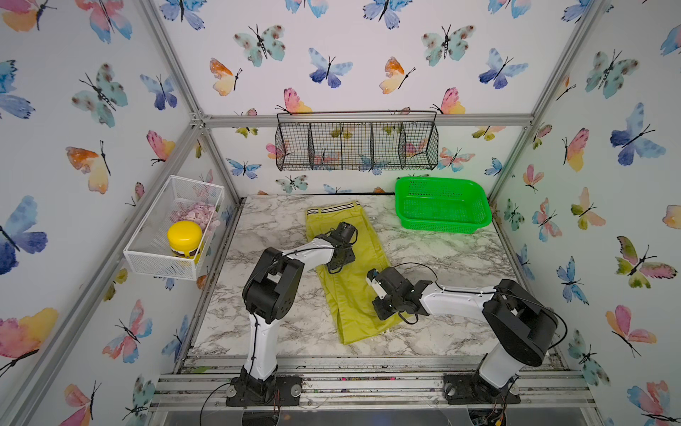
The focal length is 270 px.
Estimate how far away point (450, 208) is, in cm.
119.4
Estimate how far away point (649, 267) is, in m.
0.592
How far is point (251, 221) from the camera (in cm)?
116.8
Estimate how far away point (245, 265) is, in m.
1.018
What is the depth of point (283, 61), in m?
0.832
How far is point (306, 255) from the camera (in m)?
0.620
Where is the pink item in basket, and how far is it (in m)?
(206, 215), 0.700 m
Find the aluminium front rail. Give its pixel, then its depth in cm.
(197, 381), 78.1 cm
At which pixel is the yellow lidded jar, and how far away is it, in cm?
(184, 236), 64.4 cm
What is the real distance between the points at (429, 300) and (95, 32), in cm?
97.0
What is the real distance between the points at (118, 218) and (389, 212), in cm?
91.2
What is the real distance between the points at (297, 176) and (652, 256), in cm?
112.5
